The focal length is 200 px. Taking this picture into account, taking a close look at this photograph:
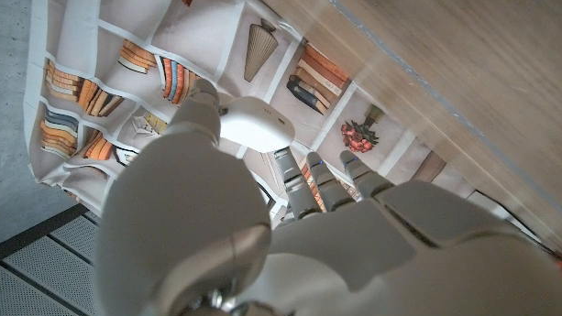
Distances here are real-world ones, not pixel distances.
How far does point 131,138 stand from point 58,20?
0.34 metres

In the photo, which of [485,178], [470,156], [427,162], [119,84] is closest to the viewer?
[470,156]

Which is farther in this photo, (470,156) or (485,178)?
(485,178)

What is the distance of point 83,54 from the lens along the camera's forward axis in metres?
0.59

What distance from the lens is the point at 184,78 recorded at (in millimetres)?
569

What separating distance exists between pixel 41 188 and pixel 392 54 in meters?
1.61

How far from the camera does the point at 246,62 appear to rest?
526 mm

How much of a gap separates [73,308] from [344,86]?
157.9 centimetres

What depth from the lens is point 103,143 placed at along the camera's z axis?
24.84 inches

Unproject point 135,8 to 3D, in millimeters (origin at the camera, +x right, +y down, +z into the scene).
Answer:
(-377, -355, 532)

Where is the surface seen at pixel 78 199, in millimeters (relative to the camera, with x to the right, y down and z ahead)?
(-747, 141, 745)

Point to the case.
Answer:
(257,125)

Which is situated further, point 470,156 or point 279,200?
point 279,200

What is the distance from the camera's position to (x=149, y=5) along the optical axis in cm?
52.4

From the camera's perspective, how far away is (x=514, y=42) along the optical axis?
11.8 cm

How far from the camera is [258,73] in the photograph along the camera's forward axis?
52.6cm

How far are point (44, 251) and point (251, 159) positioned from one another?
141.2 cm

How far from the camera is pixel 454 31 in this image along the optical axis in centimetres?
14.4
